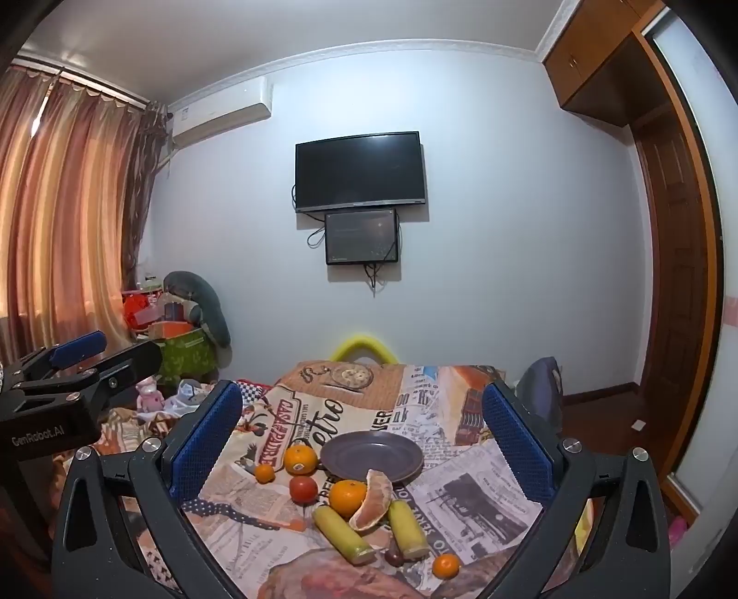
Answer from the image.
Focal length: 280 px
Which of the two, the segment at pixel (374, 499) or the surface at (304, 234), is further from the camera? Return JSON.
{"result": "surface at (304, 234)"}
Please report the distance between the lens and the grey plate at pixel (371, 456). Report lengths in cm. Return JSON.
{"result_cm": 51}
Figure out the depth difference between the surface at (447, 446) and the closer surface at (516, 436)
Report lengths in cm. Return JSON.
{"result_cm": 43}
What's the 3D distance the grey plate at pixel (371, 456) to the segment at pixel (374, 499)? Report lengths in cm. Return JSON.
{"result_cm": 17}
camera to the surface at (569, 151) distance pls
Report lengths in cm. Return JSON.
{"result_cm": 129}
Between the surface at (363, 247) and the surface at (392, 142), how far is it? Report lengths in cm. Return JSON.
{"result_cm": 63}
